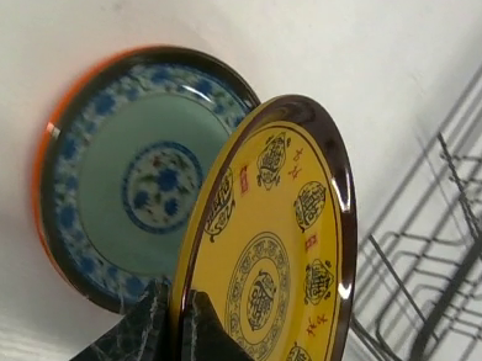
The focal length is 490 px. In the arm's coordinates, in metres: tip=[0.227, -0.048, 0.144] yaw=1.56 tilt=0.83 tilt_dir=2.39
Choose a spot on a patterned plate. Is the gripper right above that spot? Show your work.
Patterned plate: pixel (136, 136)
Where the gripper would land: (47, 221)
Offset right in the picture ≈ 0.054 m
Offset up in the picture ≈ 0.038 m
Picture right, in the arm's axes = (cos(yaw), sin(yaw)) = (cos(1.56), sin(1.56)) = (0.011, 1.000)
Picture up, in the arm's axes = (-sin(yaw), cos(yaw)) = (-1.000, 0.011)
Move = offset right · picture right + offset up · picture up = 0.054 · (0.011, 1.000) + 0.038 · (-1.000, 0.011) = (-0.037, 0.054) m
Goal = tip + move = (0.227, -0.048) + (-0.037, 0.054) = (0.190, 0.006) m
Distance to move = √((-0.037)² + 0.054²) = 0.065 m
Lined up (within 0.02 m)? 0.065 ≥ 0.02, so no
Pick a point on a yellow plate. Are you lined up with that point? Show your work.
Yellow plate: pixel (269, 240)
Where the gripper would land: (47, 221)
Offset right in the picture ≈ 0.056 m
Offset up in the picture ≈ 0.004 m
Picture right, in the arm's axes = (cos(yaw), sin(yaw)) = (cos(1.56), sin(1.56)) = (0.011, 1.000)
Picture up, in the arm's axes = (-sin(yaw), cos(yaw)) = (-1.000, 0.011)
Move = offset right · picture right + offset up · picture up = 0.056 · (0.011, 1.000) + 0.004 · (-1.000, 0.011) = (-0.003, 0.056) m
Goal = tip + move = (0.227, -0.048) + (-0.003, 0.056) = (0.224, 0.008) m
Distance to move = √((-0.003)² + 0.056²) = 0.056 m
Lined up (within 0.02 m)? 0.056 ≥ 0.02, so no
